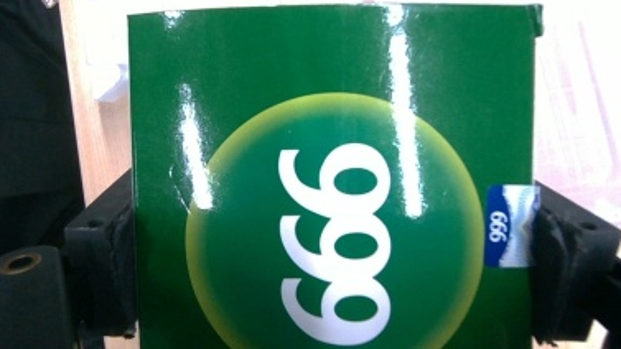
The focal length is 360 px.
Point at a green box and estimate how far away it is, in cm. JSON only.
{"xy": [331, 119], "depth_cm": 6.7}
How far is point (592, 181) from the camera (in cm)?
30.5
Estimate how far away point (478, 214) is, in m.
0.069
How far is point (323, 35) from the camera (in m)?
0.066
